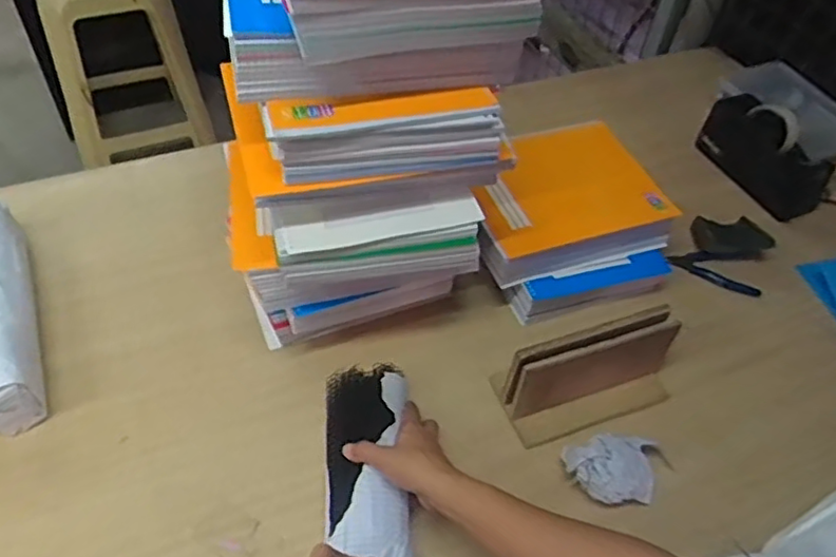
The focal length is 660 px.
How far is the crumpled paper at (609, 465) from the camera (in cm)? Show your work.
Edges: (562, 452), (658, 452)
Real size ≈ 10.8 cm
Size in pixels = 658 - 562 = 96 px
Depth = focal length · real size / size in pixels = 660 · 10.8 / 96 = 74.3 cm
